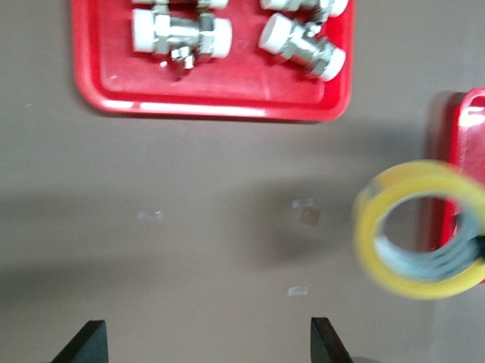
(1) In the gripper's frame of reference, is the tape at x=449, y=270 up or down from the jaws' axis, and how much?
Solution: 2.6 cm down
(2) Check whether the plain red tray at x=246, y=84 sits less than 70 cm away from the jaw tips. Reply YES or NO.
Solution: YES
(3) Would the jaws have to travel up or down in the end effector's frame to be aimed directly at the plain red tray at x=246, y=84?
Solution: up
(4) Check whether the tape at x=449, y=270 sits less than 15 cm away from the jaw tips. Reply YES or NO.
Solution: NO
